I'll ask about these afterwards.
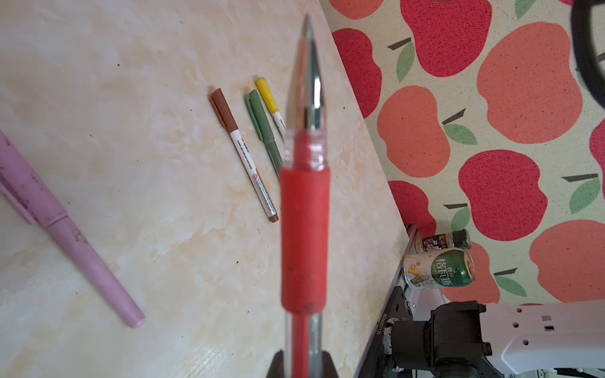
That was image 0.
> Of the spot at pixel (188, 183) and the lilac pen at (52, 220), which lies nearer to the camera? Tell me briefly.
Closer: the lilac pen at (52, 220)
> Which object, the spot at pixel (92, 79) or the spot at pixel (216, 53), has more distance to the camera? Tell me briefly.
The spot at pixel (216, 53) sits farther back.
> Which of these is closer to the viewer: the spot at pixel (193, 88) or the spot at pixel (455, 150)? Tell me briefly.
That's the spot at pixel (193, 88).
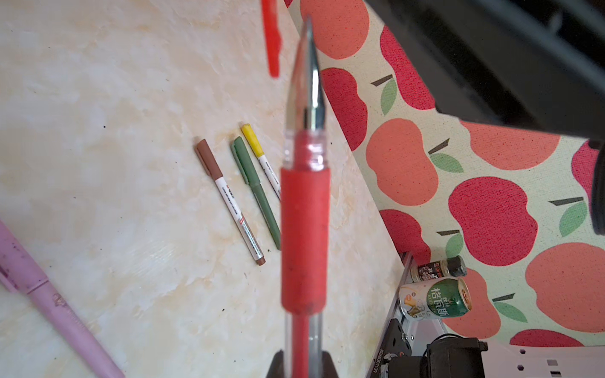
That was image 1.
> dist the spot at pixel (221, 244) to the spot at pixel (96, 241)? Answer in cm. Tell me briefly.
Estimated: 10.9 cm.
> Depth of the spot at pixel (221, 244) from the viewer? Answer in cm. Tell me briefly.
Maybe 29.2 cm.
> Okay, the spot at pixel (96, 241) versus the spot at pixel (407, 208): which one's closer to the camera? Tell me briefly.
The spot at pixel (96, 241) is in front.
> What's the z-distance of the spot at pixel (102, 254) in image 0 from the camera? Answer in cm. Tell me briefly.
About 19.0 cm.
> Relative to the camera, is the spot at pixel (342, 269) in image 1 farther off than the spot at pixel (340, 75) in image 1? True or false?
False.
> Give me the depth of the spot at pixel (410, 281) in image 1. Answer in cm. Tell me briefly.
About 62.6 cm from the camera.
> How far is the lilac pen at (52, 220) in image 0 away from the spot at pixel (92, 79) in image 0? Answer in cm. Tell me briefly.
Somewhere around 10.5 cm.
